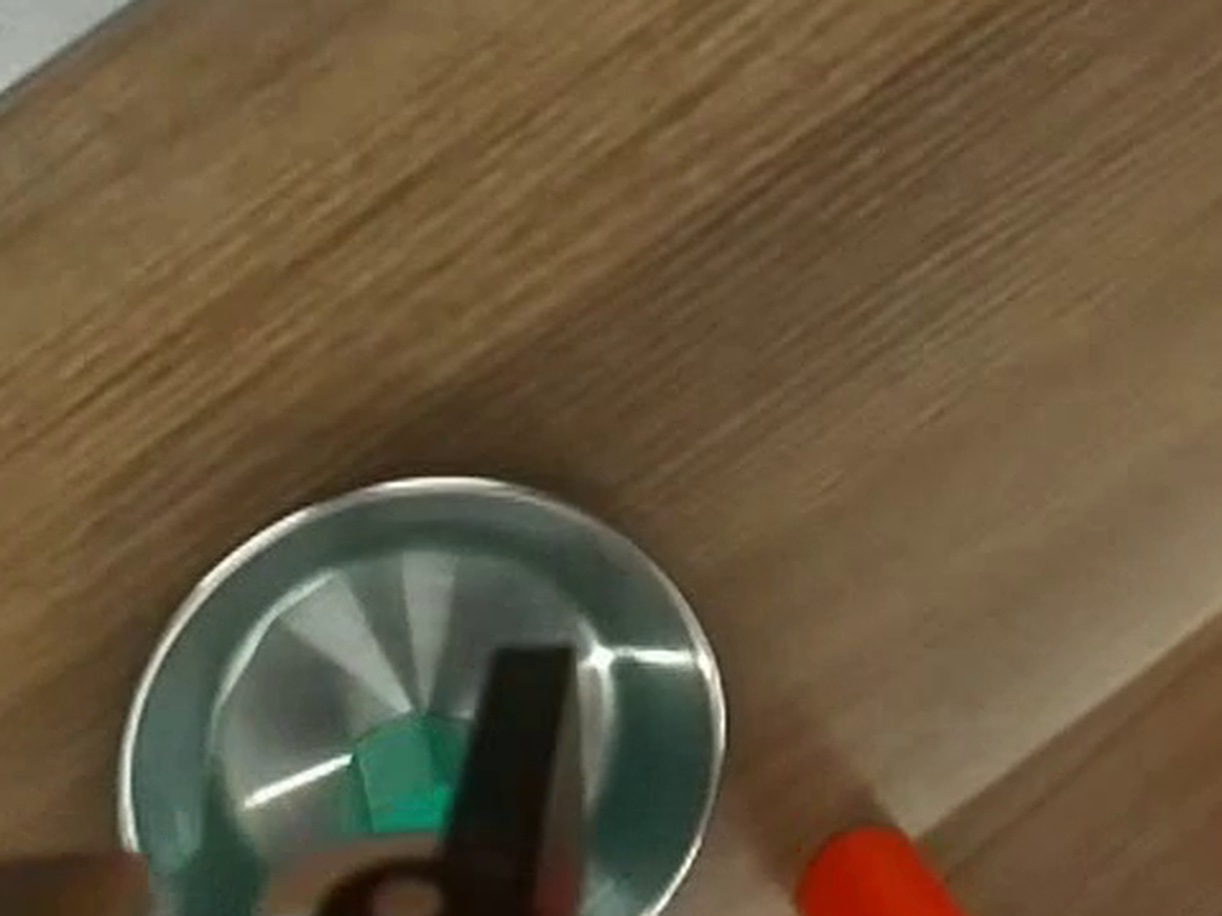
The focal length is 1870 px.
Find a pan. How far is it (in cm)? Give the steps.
Pixel: (304, 623)
Edges: (125, 720), (727, 716)
Size in the image = √((727 - 125)² + (720 - 716)²) = 602 px
Real size ≈ 13.2 cm
Distance = focal length × real size / size in the image = 1870 × 13.2 / 602 = 41.0 cm
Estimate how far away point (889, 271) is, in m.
0.441
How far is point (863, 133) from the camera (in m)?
0.429
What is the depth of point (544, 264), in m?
0.417
